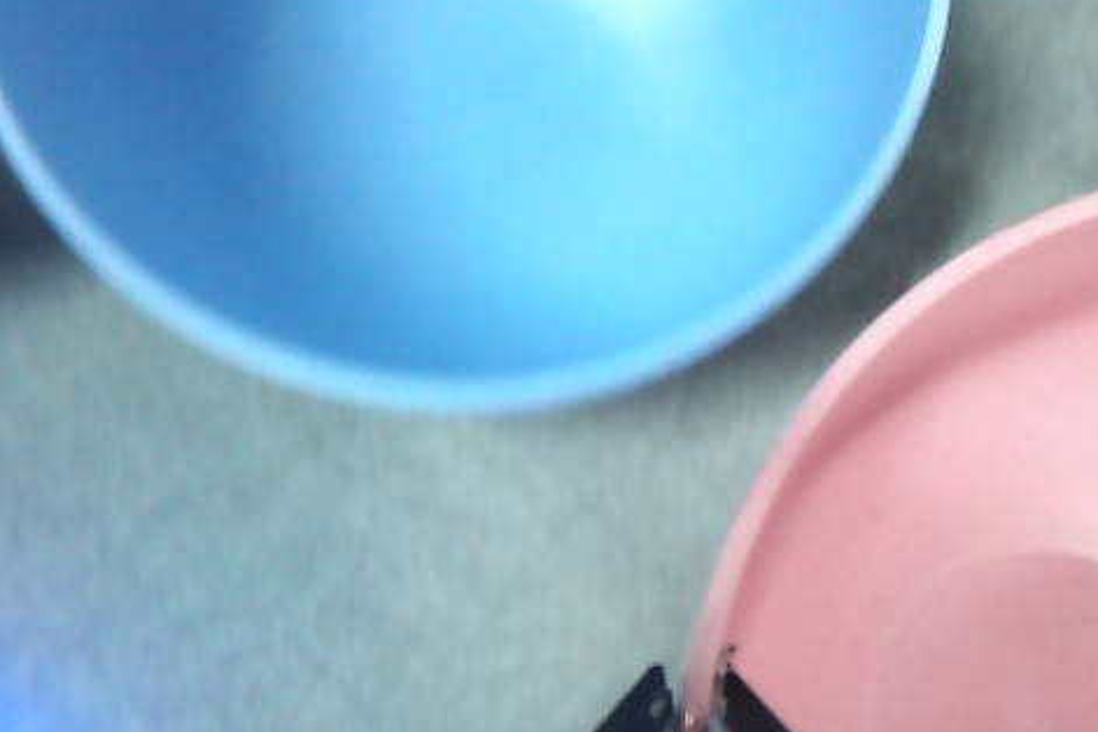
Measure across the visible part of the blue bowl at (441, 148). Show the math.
Actual size ≈ 12.4 cm
Edges: (17, 174), (891, 174)
Apparent size = 891 − 17 = 874 px
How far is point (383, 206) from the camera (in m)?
0.208
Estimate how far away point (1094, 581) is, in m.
0.181
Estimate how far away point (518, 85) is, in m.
0.226
